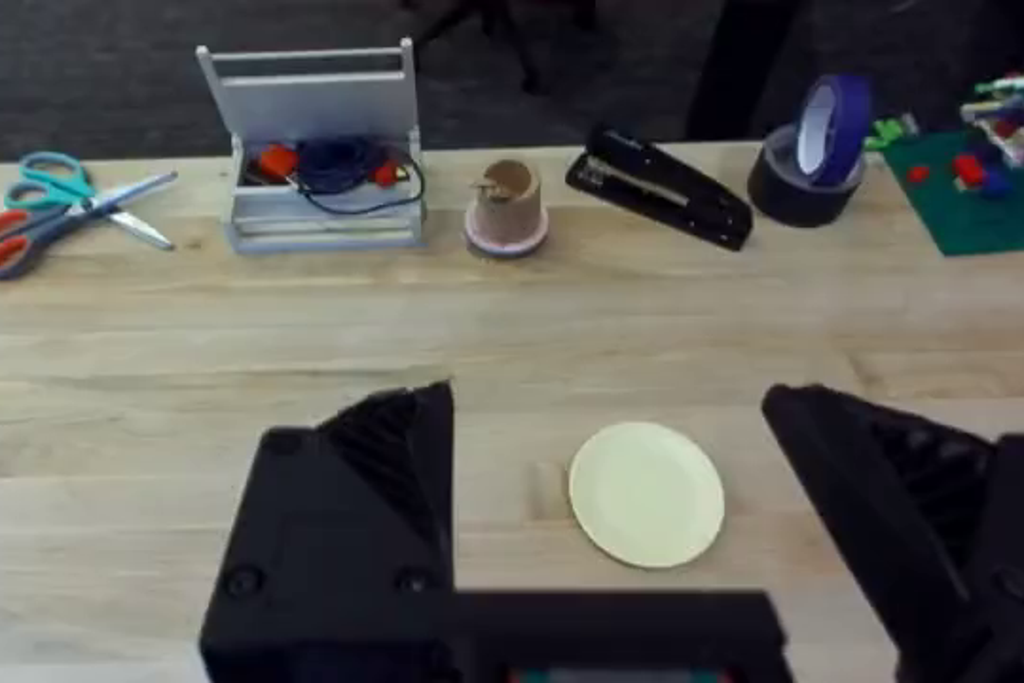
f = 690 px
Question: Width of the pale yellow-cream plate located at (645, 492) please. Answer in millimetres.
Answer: 115

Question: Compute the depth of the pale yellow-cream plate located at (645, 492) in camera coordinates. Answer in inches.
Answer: 20.7

